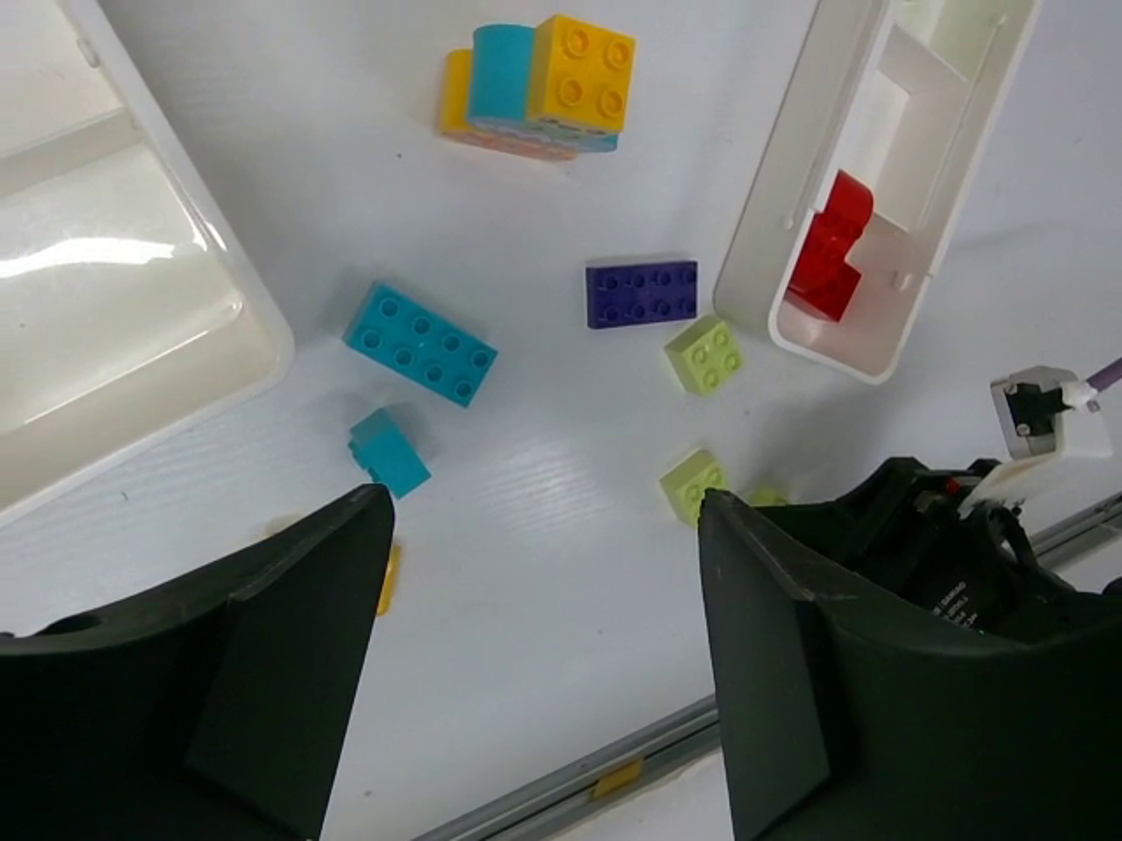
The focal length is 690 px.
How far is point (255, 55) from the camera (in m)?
0.274
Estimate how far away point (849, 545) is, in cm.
34.0
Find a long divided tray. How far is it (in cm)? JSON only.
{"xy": [781, 195], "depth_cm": 35.9}
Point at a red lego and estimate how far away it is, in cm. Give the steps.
Pixel: (828, 263)
Opposite edges: (813, 309), (860, 184)
Apparent size = √((860 − 813)² + (309 − 184)²) = 134 px
Real size ≈ 7.1 cm
Distance from the camera = focal length × real size / apparent size = 690 × 7.1 / 134 = 36.6 cm
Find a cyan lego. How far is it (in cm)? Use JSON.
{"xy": [421, 346], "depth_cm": 31.1}
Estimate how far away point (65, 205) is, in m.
0.259
